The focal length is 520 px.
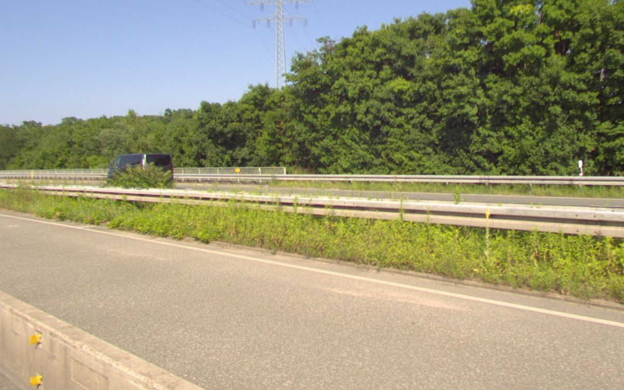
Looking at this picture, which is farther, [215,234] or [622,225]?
[215,234]

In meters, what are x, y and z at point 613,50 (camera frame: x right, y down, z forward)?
(12.14, -5.60, 19.75)

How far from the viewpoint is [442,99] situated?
27.3 metres

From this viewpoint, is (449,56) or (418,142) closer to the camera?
(449,56)

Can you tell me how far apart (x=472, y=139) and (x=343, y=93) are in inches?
432

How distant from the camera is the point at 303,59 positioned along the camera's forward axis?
3533cm

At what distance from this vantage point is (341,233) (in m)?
8.35

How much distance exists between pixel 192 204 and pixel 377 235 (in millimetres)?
5374

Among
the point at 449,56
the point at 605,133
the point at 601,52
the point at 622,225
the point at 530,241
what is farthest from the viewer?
the point at 449,56

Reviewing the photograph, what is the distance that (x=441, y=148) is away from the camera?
2815 centimetres

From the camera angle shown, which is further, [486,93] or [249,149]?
[249,149]

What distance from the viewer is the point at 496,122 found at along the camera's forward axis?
24.6 m

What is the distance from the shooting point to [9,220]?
1674 centimetres

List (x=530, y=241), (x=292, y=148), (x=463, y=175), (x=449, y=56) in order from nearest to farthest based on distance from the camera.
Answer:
(x=530, y=241), (x=449, y=56), (x=463, y=175), (x=292, y=148)

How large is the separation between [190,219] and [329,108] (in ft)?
73.1

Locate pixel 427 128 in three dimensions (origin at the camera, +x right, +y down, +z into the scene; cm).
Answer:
(680, -382, 2998)

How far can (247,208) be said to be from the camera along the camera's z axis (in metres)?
11.2

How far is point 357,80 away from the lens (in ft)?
97.8

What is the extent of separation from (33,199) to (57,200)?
7.20 feet

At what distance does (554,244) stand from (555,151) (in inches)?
683

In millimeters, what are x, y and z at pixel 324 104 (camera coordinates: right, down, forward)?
(879, -5815, 34084)

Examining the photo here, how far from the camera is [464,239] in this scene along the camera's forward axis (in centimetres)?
779

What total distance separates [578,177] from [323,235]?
564 inches
